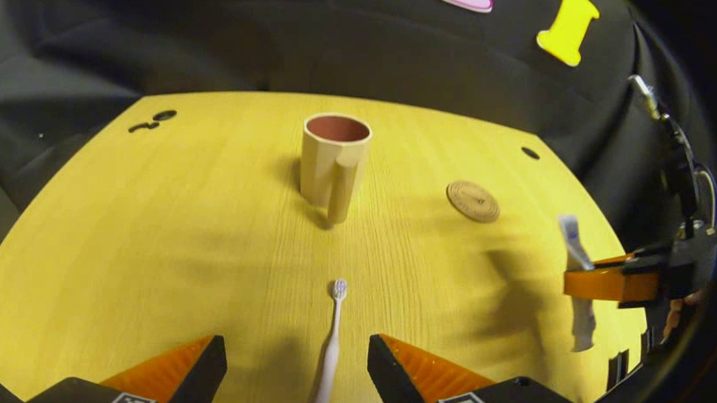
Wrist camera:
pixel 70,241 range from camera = 8 in
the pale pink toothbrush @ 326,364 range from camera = 7 in
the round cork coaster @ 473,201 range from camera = 16 in
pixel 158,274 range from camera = 8 in
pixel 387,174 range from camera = 16 in
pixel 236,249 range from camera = 10 in
